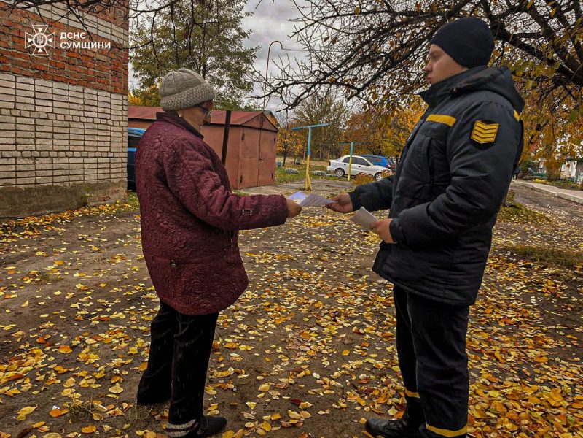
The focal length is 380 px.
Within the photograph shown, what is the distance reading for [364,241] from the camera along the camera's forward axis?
8.23 meters

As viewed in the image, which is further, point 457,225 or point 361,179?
point 361,179

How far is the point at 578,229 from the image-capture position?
38.4 ft

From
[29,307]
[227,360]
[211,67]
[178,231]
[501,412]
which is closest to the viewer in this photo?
[178,231]

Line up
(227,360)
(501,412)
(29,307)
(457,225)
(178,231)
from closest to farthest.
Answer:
1. (457,225)
2. (178,231)
3. (501,412)
4. (227,360)
5. (29,307)

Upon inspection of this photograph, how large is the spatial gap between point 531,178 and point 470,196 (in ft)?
153

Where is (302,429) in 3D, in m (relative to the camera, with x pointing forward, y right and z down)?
(2.46, 0.07, 1.36)

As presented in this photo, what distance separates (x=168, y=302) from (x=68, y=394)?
132 cm

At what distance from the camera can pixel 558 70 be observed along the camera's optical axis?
5215 millimetres

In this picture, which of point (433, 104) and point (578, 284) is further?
point (578, 284)

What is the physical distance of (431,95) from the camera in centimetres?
189

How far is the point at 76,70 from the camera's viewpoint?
25.8 ft

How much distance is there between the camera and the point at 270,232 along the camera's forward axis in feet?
28.0

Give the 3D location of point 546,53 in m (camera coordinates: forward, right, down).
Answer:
(3.84, 2.57, -1.66)

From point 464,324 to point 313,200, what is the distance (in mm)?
1005

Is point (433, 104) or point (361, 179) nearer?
point (433, 104)

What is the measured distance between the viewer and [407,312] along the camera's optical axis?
2027mm

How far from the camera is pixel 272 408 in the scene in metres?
2.65

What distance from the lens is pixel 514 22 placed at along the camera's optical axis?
187 inches

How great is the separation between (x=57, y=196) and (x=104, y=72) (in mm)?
2929

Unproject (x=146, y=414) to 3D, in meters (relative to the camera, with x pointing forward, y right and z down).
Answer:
(2.49, -0.94, 1.27)

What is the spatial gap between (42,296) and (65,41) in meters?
5.67

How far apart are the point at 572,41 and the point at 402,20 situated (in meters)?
2.03
